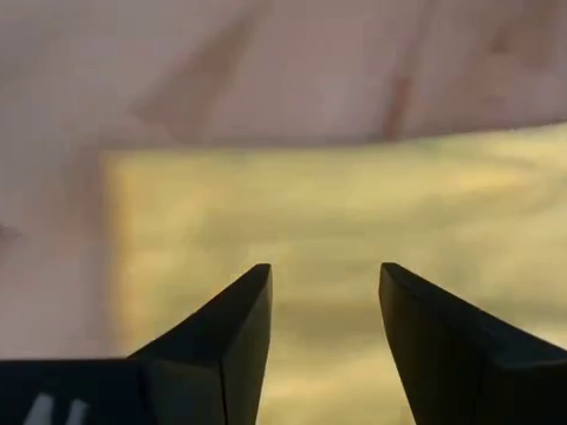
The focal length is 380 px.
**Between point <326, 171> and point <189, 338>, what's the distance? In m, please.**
approximately 0.128 metres

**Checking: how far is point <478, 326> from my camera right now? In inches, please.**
approximately 2.6 inches

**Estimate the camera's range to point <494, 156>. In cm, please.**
approximately 20.3 centimetres

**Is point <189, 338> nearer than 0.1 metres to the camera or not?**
yes

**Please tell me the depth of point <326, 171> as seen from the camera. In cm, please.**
approximately 18.0 centimetres

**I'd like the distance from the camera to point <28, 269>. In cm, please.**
approximately 14.2 centimetres

